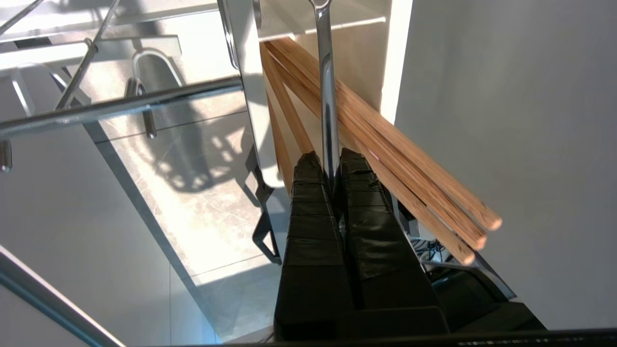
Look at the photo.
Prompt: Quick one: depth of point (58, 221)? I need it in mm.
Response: I'd estimate 432mm.

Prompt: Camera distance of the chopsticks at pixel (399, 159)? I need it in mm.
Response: I'd estimate 161mm.

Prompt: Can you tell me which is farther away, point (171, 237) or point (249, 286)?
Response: My answer is point (249, 286).

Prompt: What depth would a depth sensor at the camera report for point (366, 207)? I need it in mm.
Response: That's 99mm.

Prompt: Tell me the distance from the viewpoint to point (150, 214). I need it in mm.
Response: Roughly 872mm.

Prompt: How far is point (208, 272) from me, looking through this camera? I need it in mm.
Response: 1142mm.

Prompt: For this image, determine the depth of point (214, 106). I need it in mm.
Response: It's roughly 730mm from the lens.

